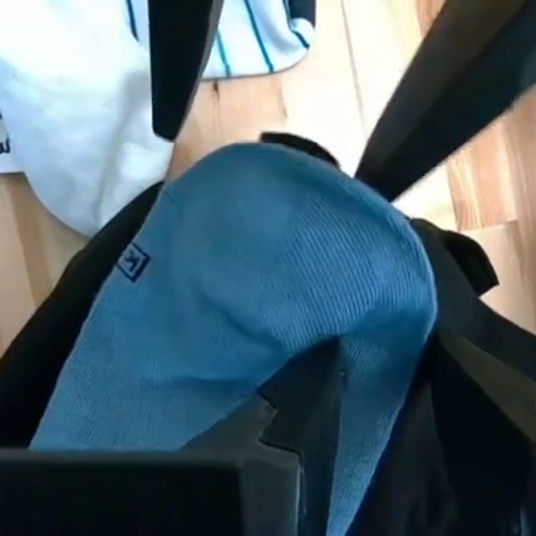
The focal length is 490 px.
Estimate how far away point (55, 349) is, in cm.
12.6
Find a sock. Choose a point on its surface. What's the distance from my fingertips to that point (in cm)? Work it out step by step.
Where the fingertips would meet: pixel (382, 353), depth ≈ 10.9 cm
Sock: pixel (274, 262), depth ≈ 9.9 cm
Forward = object depth - fingertip depth = 9.9 - 10.9 = -1.0 cm
Right of the fingertips ≈ -2.3 cm
Down from the fingertips ≈ -2.0 cm
Total distance = √(forward² + right² + down²) = √((-1.0)² + (-2.3)² + (-2.0)²) = 3.2 cm
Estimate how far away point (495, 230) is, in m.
0.290
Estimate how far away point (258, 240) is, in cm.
10.1
